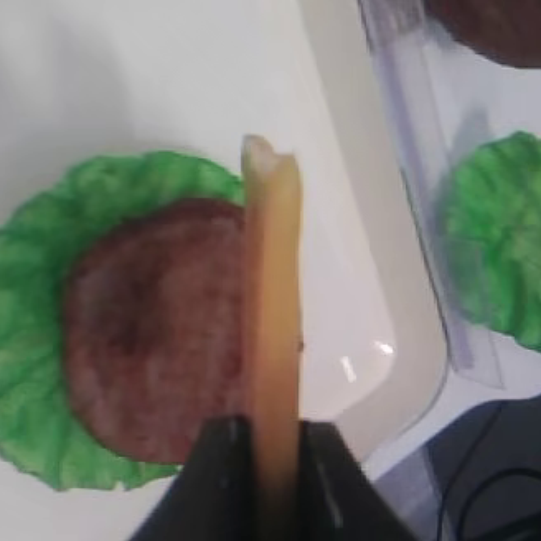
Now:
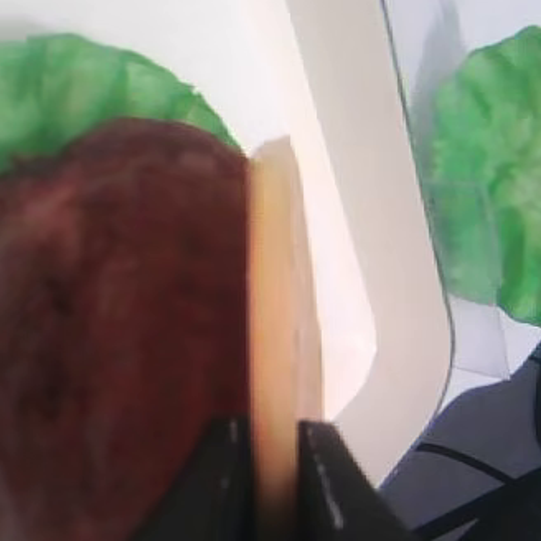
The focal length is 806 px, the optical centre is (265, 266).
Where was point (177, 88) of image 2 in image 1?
[228, 178]
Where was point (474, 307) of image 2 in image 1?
[482, 332]
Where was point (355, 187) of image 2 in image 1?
[376, 236]
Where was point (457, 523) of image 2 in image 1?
[522, 528]
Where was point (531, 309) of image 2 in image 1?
[535, 338]
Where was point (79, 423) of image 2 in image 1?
[144, 360]
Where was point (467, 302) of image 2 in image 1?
[476, 328]
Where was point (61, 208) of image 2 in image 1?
[141, 245]
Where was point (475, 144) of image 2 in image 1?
[482, 209]
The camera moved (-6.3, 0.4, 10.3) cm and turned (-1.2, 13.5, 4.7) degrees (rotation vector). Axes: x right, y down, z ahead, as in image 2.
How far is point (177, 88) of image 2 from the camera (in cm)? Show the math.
In image 1: (228, 178)
Lens distortion: small
Corrected for the turn = (228, 178) rotated by (1.2, -13.5, -4.7) degrees = (24, 168)
Parallax in x = 24 - 177 = -153 px
Pixels from centre = 24 - 265 = -241 px
Depth = (focal length * move right - pixels from centre * move ahead) / parallax = (806 * (-6.3) - (-241) * 10.3) / (-153) = (-5077.8 - (-2482.3)) / (-153) = -2595.5 / (-153) = 17.0 cm
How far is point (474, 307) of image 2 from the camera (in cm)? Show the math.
In image 1: (482, 332)
Lens distortion: small
Corrected for the turn = (482, 332) rotated by (1.2, -13.5, -4.7) degrees = (291, 303)
Parallax in x = 291 - 474 = -183 px
Pixels from centre = 291 - 265 = 26 px
Depth = (focal length * move right - pixels from centre * move ahead) / parallax = (806 * (-6.3) - 26 * 10.3) / (-183) = (-5077.8 - 267.8) / (-183) = -5345.6 / (-183) = 29.2 cm
